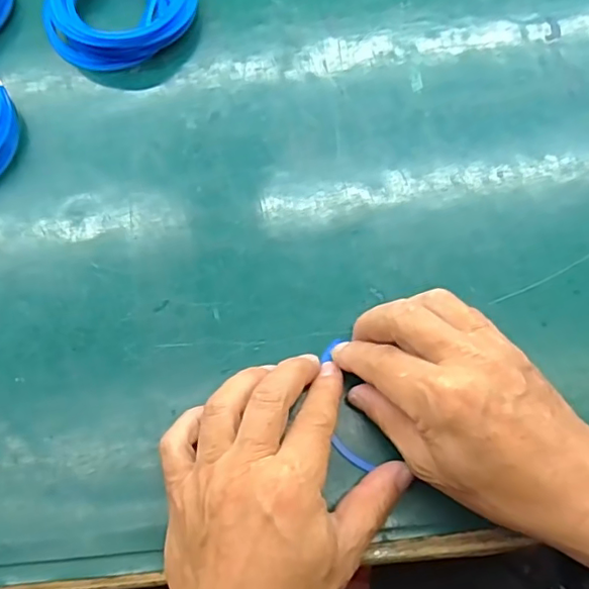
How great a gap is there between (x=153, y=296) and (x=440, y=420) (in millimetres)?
186

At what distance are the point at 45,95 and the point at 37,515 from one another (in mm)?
283

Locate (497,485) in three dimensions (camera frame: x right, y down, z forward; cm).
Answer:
(9.1, 8.7, 26.3)

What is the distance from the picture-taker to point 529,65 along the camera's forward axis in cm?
41.3

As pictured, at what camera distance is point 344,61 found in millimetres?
416

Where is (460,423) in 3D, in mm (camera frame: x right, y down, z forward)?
(74, 58, 260)

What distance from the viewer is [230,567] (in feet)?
0.845

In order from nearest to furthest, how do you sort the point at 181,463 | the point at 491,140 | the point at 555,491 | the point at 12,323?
the point at 555,491 → the point at 181,463 → the point at 12,323 → the point at 491,140

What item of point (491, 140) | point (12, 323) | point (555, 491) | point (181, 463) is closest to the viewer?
point (555, 491)

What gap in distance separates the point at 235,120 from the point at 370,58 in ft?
0.355

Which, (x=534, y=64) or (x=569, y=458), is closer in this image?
(x=569, y=458)

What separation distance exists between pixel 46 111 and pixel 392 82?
24.5 cm

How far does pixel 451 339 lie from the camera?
280mm

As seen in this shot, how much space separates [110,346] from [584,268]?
29.7cm

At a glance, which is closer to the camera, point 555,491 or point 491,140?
point 555,491

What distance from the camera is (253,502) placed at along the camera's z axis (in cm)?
26.3

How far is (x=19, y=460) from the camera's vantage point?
1.035ft

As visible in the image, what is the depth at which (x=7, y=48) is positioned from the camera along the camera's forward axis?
41.5cm

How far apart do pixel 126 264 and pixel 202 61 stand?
0.165 m

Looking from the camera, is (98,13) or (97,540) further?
(98,13)

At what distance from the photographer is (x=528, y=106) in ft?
1.326

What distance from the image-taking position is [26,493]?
30.9 centimetres

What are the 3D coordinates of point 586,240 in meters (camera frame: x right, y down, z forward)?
(0.183, -0.033, 0.375)
